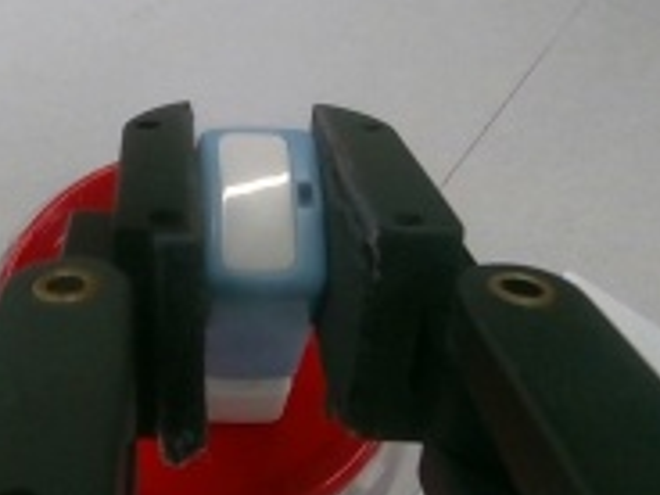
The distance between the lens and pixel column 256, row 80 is 18.8 cm.
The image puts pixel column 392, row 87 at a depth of 19.3 cm.
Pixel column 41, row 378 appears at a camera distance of 6.2 cm.
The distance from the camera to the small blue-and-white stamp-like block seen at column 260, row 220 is 9.9 cm.
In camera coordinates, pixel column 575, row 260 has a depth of 17.6 cm.
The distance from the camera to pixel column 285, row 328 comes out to 10.3 cm.
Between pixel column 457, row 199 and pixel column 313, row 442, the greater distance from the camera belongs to pixel column 457, row 199.
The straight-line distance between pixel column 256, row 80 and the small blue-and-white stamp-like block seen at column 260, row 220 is 9.7 cm.
